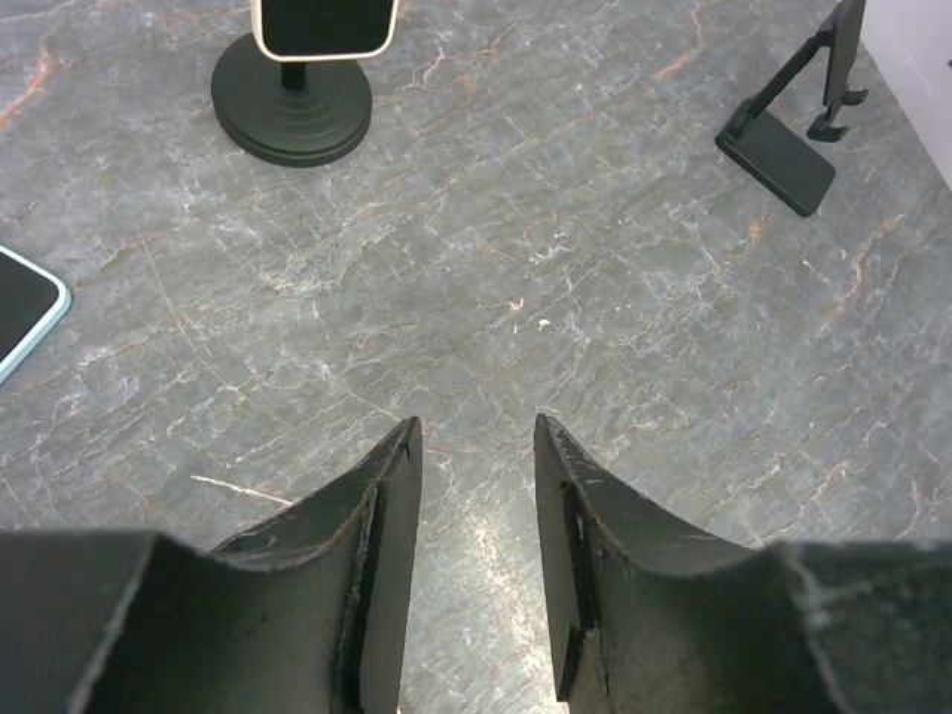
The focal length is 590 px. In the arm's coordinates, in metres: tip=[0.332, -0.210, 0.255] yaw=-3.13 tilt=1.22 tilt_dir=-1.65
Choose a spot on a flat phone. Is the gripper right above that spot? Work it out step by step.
Flat phone: pixel (21, 310)
Spot straight below the gripper: (389, 509)
Offset right in the picture: about -0.221 m
Offset up in the picture: about 0.107 m
Picture right, in the arm's axes = (cos(yaw), sin(yaw)) = (cos(-3.13), sin(-3.13)) = (-1.000, -0.012)
Picture up, in the arm's axes = (-sin(yaw), cos(yaw)) = (0.012, -1.000)
Move = offset right * picture right + offset up * picture up = -0.221 * (-1.000, -0.012) + 0.107 * (0.012, -1.000) = (0.222, -0.104) m
Target = tip + move = (0.332, -0.210) + (0.222, -0.104) = (0.554, -0.314) m
Length of the move = sqrt(0.222^2 + (-0.104)^2) = 0.245 m
Lined up (within 0.02 m)? 0.245 >= 0.02, so no
